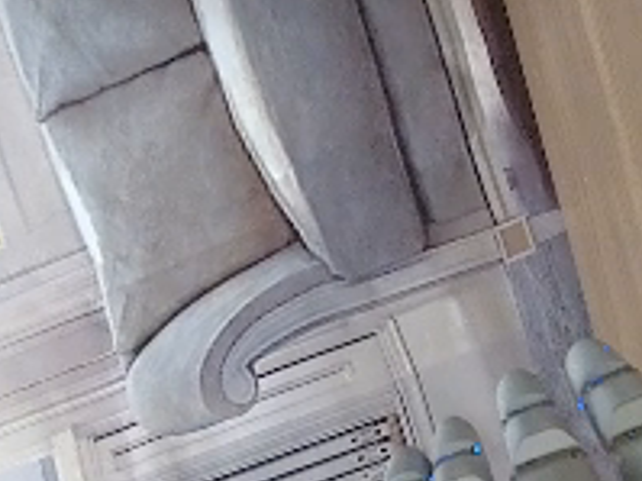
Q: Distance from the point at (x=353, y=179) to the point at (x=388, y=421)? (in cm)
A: 17.2
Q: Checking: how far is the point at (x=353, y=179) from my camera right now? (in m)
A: 0.562
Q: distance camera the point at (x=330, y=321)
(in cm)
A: 53.7
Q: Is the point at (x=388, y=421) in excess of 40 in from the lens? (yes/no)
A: No
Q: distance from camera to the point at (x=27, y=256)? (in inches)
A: 23.3
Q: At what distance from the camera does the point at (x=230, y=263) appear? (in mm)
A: 563
